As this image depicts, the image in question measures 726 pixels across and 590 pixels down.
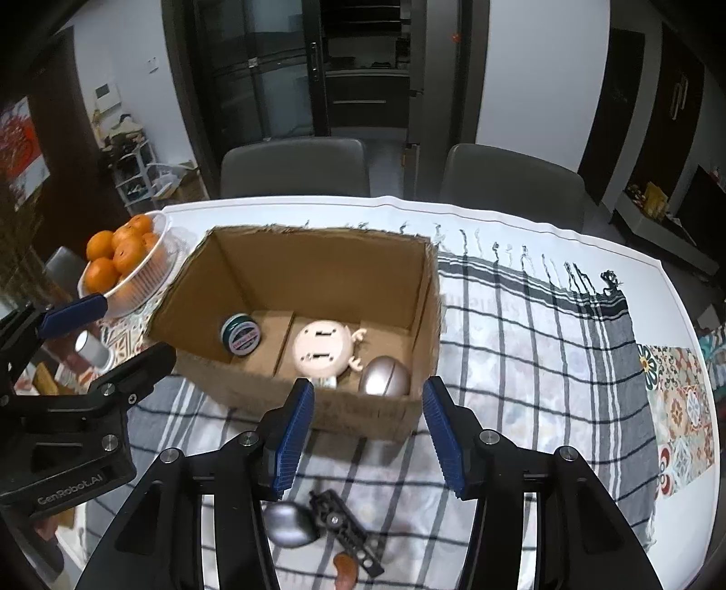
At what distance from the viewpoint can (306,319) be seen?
1.186 feet

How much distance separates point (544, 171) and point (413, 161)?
3.794 ft

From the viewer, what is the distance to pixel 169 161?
1.266 m

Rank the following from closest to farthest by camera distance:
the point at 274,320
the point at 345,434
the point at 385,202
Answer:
the point at 345,434, the point at 274,320, the point at 385,202

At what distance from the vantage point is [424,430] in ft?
0.921

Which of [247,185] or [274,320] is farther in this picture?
[247,185]

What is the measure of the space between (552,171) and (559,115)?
81.9cm

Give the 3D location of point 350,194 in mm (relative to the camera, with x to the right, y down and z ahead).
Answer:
(-34, -251, 559)

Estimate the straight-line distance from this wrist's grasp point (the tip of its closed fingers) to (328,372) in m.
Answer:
0.169

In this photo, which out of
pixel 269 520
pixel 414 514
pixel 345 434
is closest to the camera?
pixel 269 520

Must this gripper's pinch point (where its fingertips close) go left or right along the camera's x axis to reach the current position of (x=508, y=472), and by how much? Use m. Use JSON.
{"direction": "right", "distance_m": 0.038}

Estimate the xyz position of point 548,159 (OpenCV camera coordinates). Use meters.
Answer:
(0.903, -0.760, 1.020)

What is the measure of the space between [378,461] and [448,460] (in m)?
0.213

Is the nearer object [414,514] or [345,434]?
[414,514]

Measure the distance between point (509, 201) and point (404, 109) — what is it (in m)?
2.770

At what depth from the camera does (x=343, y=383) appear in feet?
1.000

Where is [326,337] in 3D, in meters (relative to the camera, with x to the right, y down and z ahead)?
(-0.044, 0.027, 0.306)

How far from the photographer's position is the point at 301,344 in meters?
0.307

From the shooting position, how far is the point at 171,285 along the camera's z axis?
0.696 feet

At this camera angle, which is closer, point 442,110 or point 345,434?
point 345,434

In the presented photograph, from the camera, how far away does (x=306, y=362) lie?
296mm

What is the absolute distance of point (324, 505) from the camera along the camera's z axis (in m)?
0.216

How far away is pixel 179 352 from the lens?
173 mm

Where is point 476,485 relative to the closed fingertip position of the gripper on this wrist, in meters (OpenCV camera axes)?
(0.029, 0.011, -0.067)

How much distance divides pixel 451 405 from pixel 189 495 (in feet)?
0.309

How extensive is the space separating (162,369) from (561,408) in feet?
1.312

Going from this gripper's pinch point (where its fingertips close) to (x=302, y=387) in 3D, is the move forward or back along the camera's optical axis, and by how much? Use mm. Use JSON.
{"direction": "back", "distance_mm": 20}
